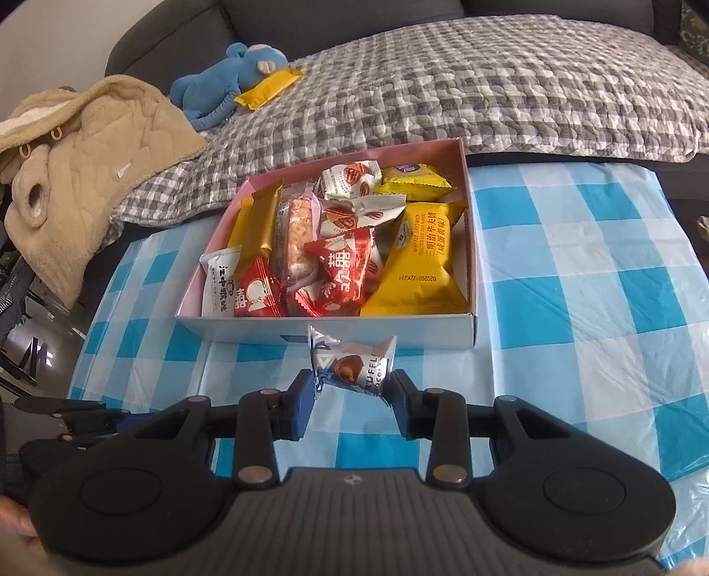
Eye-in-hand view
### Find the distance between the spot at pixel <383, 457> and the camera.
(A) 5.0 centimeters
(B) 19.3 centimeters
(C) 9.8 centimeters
B

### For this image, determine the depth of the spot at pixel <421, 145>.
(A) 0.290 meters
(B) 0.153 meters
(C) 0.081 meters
A

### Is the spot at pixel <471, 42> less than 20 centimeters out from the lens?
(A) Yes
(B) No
B

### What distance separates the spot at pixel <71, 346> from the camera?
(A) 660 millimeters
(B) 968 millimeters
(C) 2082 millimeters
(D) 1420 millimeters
C

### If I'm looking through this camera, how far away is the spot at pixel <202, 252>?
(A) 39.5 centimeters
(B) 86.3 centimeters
A

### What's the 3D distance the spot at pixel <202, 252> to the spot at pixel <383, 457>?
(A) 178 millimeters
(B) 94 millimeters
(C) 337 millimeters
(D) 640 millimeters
C

